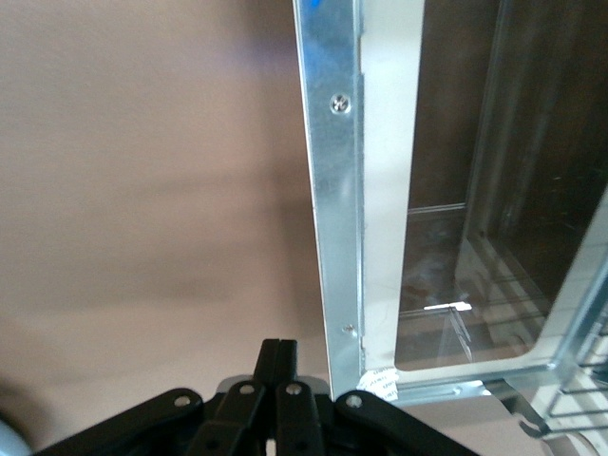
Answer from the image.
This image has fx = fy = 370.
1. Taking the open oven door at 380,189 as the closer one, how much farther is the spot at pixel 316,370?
Close to 12.3 centimeters.
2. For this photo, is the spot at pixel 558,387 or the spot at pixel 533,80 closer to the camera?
The spot at pixel 533,80 is nearer the lens.
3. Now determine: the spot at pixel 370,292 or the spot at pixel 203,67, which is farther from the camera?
The spot at pixel 370,292 is farther.
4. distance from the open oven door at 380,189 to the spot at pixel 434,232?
~7.2 centimeters
